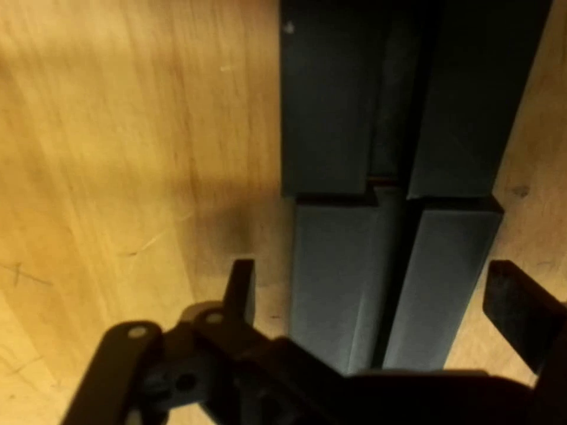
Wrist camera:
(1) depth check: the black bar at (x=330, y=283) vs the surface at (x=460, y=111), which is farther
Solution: black bar at (x=330, y=283)
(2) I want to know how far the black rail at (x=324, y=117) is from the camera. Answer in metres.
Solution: 0.121
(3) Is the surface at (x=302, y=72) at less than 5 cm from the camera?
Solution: No.
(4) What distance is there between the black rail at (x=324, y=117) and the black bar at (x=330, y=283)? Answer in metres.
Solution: 0.062
